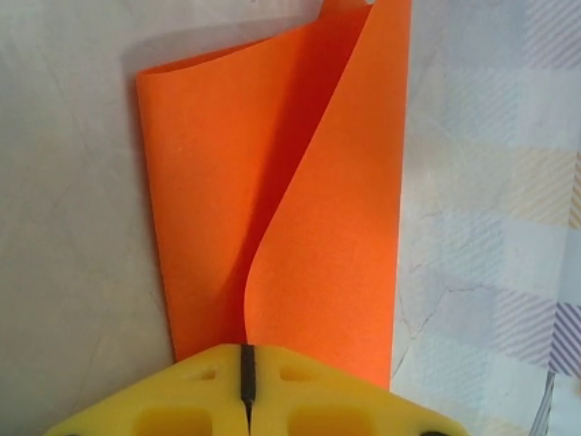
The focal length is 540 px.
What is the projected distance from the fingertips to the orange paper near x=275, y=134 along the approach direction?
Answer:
0.8 inches
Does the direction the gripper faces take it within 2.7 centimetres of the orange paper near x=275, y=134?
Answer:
no
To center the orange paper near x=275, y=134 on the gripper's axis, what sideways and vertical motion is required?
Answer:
right: 0.2 inches, up: 1.5 inches
